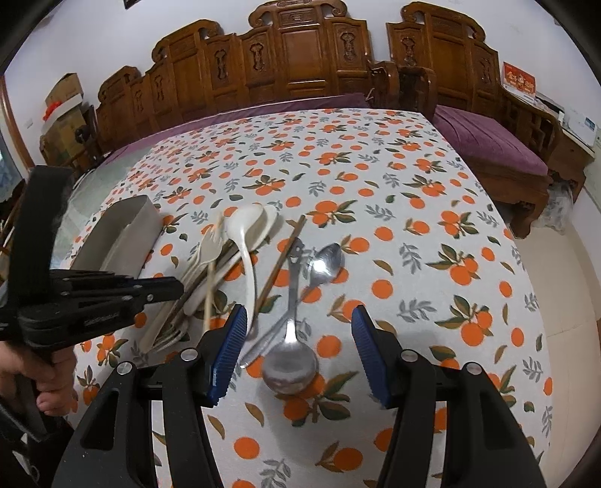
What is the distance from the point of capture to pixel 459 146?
0.566 meters

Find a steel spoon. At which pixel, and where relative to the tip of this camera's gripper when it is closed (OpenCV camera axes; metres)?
[289,366], offset (-0.008, 0.048, 0.028)

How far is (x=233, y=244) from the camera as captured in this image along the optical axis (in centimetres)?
26.7

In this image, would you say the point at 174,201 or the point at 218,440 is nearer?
the point at 218,440

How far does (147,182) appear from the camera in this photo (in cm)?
44.0

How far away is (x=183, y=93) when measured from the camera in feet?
3.463

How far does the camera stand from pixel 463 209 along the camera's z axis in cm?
25.6

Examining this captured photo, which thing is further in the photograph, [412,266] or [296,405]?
[412,266]

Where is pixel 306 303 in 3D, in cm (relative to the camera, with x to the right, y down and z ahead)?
(0.7, 4.6, 20.9)

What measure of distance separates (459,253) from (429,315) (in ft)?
0.292

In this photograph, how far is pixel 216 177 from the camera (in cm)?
38.0

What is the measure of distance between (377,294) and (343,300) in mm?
33

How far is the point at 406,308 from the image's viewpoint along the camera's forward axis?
191 mm

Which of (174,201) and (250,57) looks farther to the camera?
(250,57)

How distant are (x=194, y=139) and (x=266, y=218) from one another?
1.572 feet

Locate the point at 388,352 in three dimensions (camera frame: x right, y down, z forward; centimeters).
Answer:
(3.4, 3.8, 7.8)

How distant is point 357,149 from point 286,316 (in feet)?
1.047

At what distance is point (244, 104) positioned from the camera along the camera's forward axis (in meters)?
1.082
